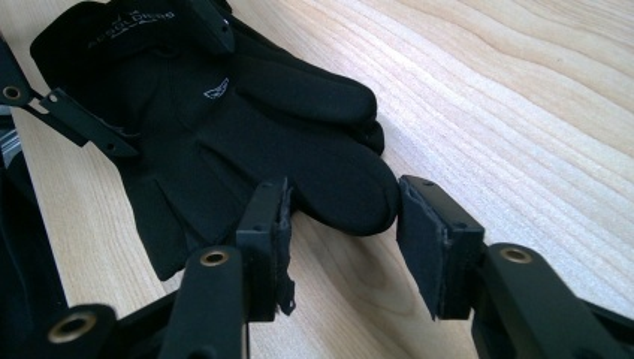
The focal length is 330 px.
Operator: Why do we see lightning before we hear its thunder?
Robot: Light travels much faster through air than sound does.
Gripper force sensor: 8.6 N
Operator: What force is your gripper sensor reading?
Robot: My gripper force sensor reads 8.6 N.
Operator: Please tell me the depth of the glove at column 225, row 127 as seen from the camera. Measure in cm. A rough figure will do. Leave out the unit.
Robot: 13
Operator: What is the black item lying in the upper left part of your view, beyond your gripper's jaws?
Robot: A black glove
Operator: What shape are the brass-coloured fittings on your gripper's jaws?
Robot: Round, like rings
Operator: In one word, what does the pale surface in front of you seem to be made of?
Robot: Wood
